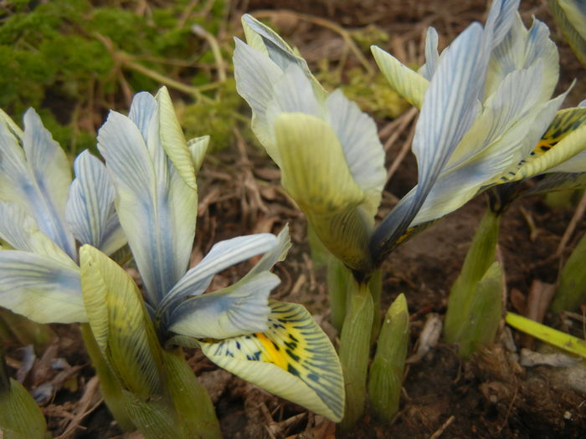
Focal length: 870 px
Operator: distance camera the iris flower near (182, 289)
Measure in millimeters.
Robot: 188 mm.
Operator: Range to the flower stem near (355, 349)? Measure in millimeters.
Robot: 205 mm.
Operator: How distant is the flower stem near (355, 349) from the iris flower near (182, 289)? Measure in millimeters.
Robot: 45 mm.
Operator: The upright standard petal near (439, 127) and the spot at pixel (50, 154): distance? Measure in millimeters.
Robot: 93 mm.
